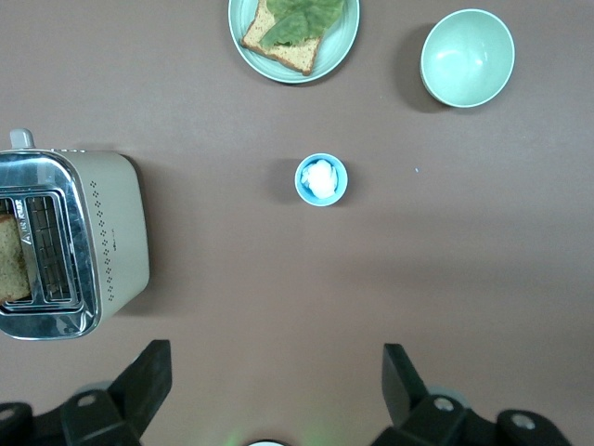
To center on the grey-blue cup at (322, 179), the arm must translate right.
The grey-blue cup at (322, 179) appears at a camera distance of 23 inches.
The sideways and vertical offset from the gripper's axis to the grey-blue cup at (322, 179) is 2 inches right and 4 inches up.
